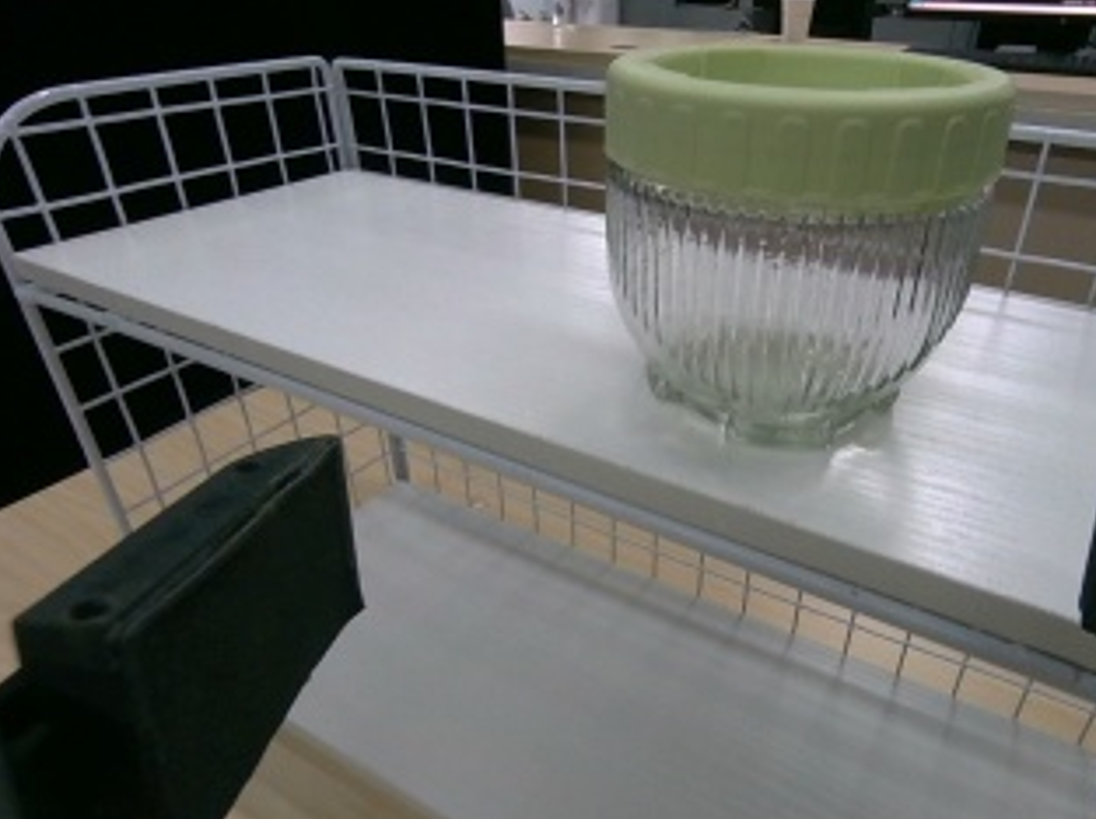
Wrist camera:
Planning a pinch grasp on the jar at <807, 155>: how wide is it? Measure in mm.
70 mm.
Of the jar at <807, 155> and the rack at <295, 232>, which is a longer way from the camera?
The rack.
